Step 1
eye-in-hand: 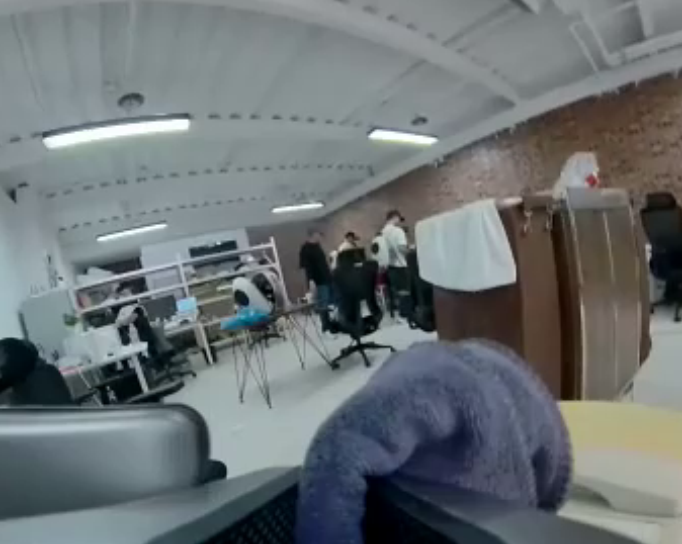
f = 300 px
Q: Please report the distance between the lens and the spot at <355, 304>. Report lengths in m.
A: 2.79
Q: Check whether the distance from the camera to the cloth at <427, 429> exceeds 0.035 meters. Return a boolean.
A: true
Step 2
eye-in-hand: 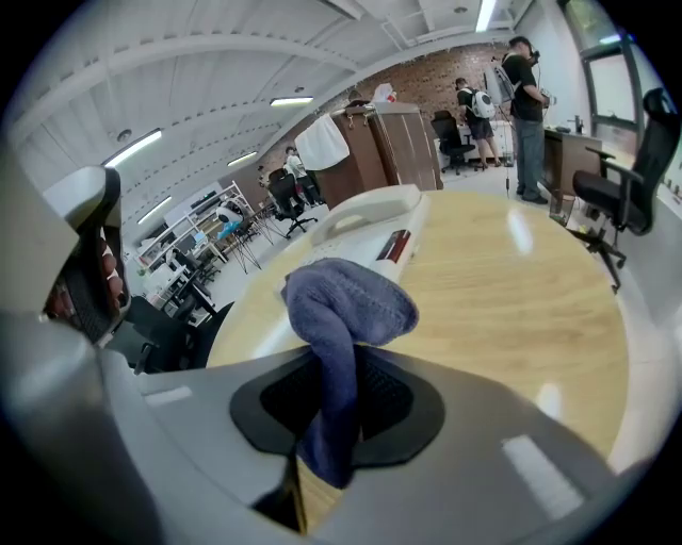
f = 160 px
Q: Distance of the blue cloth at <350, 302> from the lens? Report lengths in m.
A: 0.09
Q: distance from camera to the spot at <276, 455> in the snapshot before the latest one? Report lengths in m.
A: 1.58
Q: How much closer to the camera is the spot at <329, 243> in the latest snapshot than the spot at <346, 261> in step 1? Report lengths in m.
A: 2.56
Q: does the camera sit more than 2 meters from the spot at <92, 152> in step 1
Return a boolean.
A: true
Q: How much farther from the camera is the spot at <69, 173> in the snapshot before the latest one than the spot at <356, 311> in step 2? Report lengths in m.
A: 2.73
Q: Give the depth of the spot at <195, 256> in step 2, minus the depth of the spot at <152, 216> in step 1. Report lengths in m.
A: -1.61
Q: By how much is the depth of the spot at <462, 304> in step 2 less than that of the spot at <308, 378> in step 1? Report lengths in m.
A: 2.68
